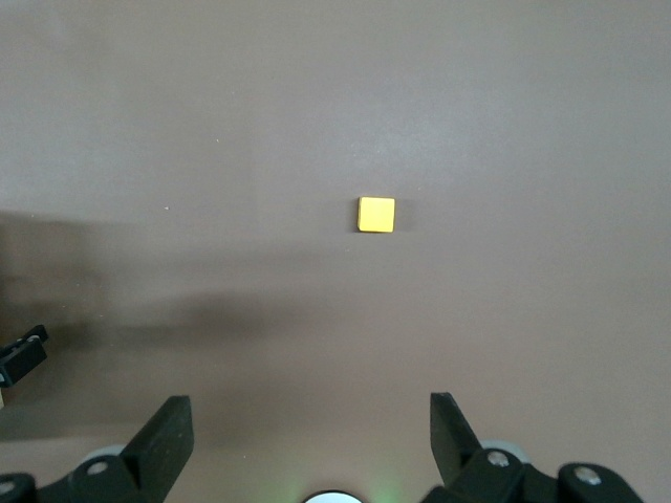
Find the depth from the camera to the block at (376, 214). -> Roughly 61.4 centimetres
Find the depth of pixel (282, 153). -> Roughly 64.0 centimetres
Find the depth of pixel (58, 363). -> Roughly 69.4 centimetres
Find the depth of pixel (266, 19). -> Roughly 60.9 centimetres
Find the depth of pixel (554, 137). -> Roughly 63.3 centimetres
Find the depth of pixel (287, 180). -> Roughly 64.7 centimetres
